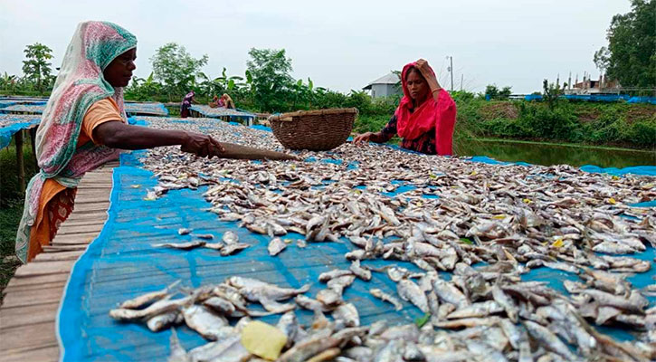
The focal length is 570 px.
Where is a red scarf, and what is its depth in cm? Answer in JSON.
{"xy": [427, 117], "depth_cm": 418.9}
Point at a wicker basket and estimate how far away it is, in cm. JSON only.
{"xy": [314, 128], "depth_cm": 365.4}
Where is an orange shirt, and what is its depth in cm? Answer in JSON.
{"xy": [54, 186], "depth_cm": 235.2}
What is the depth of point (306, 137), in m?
3.670
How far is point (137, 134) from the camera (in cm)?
240.2
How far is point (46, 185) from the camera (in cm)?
235.4
